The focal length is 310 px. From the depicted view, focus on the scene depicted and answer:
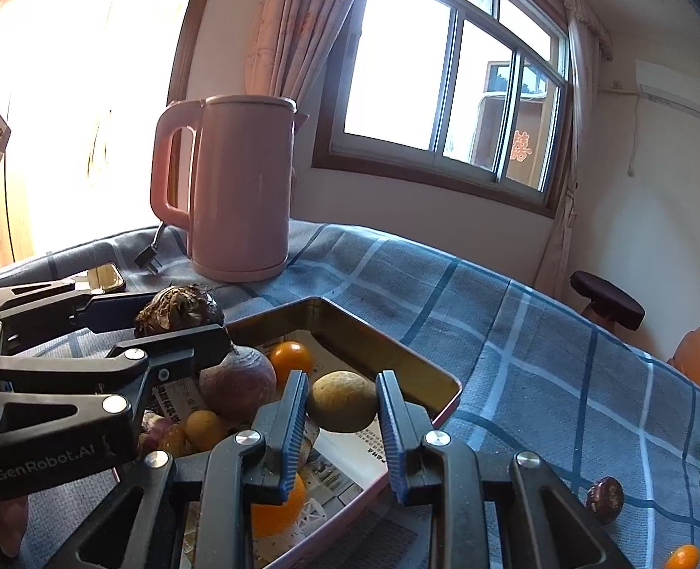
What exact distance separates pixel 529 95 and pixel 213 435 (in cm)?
226.2

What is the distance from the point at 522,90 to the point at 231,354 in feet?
7.040

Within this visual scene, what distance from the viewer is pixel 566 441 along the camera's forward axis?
0.634 ft

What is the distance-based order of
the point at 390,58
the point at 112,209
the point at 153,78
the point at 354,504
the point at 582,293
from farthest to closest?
the point at 582,293 → the point at 390,58 → the point at 112,209 → the point at 153,78 → the point at 354,504

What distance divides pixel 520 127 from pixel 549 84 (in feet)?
1.731

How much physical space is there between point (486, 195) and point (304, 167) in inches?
40.04

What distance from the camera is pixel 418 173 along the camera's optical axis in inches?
50.17

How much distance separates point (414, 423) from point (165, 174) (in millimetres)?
385

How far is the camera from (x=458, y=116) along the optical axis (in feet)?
4.399

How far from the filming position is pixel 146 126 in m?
0.787

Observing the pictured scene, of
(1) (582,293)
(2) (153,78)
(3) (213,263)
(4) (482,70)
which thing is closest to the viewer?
(3) (213,263)

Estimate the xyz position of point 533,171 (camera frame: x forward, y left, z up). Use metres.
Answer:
(1.782, -1.302, 0.810)

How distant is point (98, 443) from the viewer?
4.7 centimetres

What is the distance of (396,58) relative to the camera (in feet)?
3.517

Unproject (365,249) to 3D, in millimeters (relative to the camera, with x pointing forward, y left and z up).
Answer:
(409, -21, 47)

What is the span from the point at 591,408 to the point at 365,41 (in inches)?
54.43

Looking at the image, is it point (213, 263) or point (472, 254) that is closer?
point (213, 263)

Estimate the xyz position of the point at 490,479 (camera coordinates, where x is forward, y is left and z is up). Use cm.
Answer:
(6.0, -3.7, -4.9)

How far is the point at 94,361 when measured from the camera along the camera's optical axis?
0.069m

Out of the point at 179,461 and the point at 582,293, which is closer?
the point at 179,461

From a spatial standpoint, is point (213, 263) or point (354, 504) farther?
point (213, 263)

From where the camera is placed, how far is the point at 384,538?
0.121 meters

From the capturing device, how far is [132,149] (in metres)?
0.804
